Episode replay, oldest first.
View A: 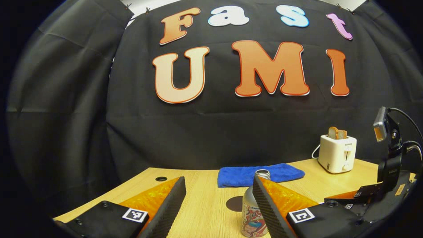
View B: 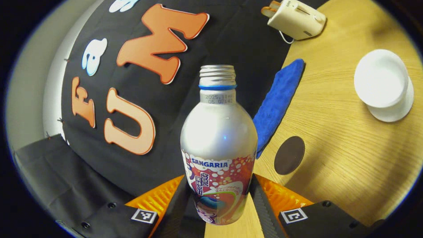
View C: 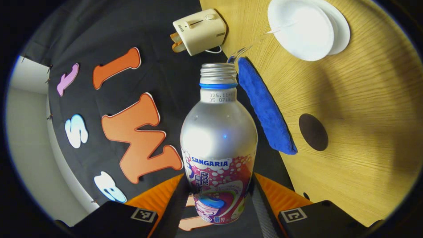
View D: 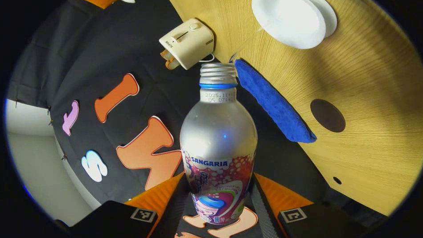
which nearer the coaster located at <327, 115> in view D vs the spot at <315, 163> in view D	coaster located at <327, 115> in view D
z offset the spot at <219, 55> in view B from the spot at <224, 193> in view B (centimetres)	41.5
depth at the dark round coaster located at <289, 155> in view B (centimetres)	28.2
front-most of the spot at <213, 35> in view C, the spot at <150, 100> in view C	spot at <213, 35> in view C
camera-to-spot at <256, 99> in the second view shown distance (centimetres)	55.9
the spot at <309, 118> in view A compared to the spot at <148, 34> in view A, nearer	spot at <309, 118> in view A
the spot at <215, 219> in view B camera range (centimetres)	11.5
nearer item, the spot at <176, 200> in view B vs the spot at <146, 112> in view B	spot at <176, 200> in view B
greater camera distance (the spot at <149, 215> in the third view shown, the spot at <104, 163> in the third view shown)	spot at <104, 163> in the third view shown
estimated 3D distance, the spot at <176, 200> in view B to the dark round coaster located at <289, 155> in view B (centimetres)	27.8
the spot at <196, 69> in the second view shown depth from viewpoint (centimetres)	52.6
